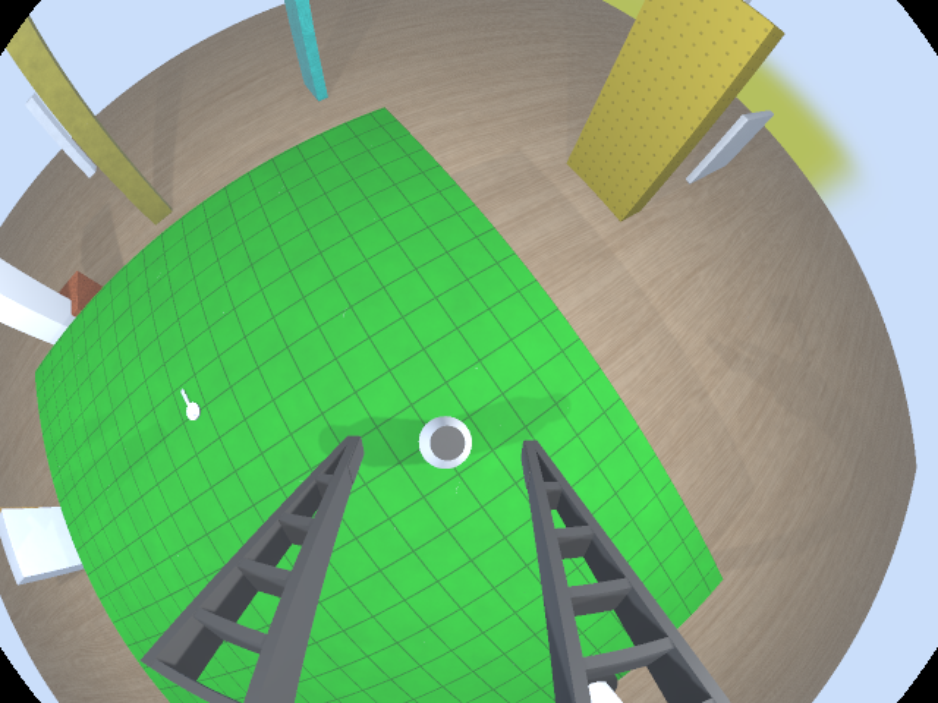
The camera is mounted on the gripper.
Looking down the gripper's axis, the fingertips are behind the point at 381,621 by 0.062 metres.
Looking down the gripper's axis, the fingertips are behind the bottle near 444,443 by 0.119 metres.
Looking down the gripper's axis, the fingertips are behind the point at 378,631 by 0.050 metres.
